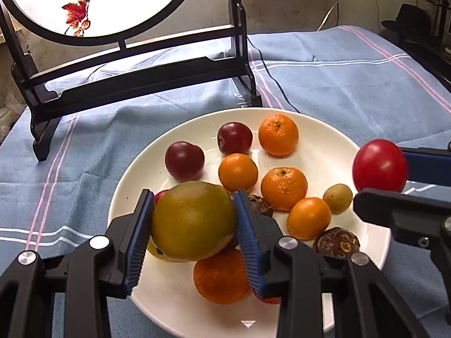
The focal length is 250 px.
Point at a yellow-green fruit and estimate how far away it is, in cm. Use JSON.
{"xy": [192, 220], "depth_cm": 9.7}
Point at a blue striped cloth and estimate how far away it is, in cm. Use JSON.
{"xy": [336, 72], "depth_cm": 39.8}
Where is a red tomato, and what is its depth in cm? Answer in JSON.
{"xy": [379, 165], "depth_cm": 8.3}
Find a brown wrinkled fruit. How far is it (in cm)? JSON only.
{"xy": [336, 240], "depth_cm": 15.3}
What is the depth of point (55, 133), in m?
0.383
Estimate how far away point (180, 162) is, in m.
0.242
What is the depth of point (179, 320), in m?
0.136
